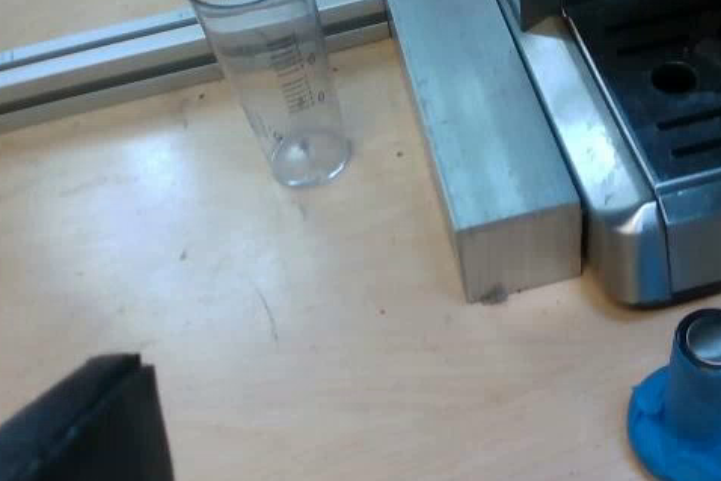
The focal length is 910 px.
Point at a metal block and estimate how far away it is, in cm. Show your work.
Location: (466, 110)
Endpoints: (403, 66), (511, 35)
Size in pixels = √((511 − 403)² + (66 − 35)²) = 112 px
True size ≈ 5.2 cm
Depth = focal length × true size / size in pixels = 910 × 5.2 / 112 = 42.2 cm
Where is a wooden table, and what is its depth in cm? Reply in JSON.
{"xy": [331, 337], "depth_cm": 39.1}
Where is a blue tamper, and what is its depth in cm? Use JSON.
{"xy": [703, 404], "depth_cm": 30.0}
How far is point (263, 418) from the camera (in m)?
0.37
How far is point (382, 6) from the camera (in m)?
0.49
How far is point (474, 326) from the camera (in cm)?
38.6
